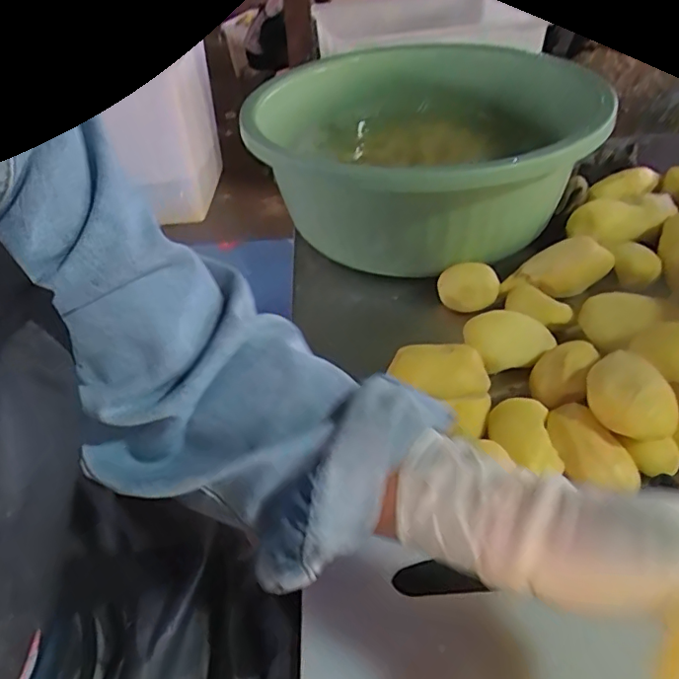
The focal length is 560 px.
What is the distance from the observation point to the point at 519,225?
25.41 inches

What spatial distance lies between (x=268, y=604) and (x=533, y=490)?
0.213m

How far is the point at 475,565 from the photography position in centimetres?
26.8

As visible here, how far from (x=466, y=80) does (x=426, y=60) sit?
7.4 centimetres

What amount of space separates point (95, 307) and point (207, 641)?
0.808 feet

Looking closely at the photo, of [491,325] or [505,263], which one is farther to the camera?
[505,263]

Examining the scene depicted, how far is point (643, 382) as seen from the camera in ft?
1.394

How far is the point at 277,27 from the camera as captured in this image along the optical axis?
2.503 meters

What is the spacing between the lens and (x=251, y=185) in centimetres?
248.0

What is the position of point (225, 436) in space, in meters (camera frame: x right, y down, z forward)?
(-0.063, 0.054, 0.309)

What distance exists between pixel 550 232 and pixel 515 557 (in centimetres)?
49.8

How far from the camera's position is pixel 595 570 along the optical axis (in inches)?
9.18

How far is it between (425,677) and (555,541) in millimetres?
153

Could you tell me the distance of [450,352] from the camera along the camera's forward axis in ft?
1.700

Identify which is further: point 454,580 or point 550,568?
point 454,580

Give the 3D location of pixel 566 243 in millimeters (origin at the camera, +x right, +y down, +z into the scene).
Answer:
(259, -110, 640)

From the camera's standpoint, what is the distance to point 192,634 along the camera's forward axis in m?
0.375

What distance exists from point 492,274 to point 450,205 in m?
0.089

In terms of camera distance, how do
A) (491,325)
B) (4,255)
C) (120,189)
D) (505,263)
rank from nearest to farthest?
(4,255) < (120,189) < (491,325) < (505,263)

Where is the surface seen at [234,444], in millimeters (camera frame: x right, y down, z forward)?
(-58, 58, 307)

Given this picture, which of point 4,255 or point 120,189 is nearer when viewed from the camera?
point 4,255

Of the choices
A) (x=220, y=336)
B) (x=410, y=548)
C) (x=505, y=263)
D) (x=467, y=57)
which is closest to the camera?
(x=220, y=336)

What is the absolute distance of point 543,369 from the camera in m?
0.507
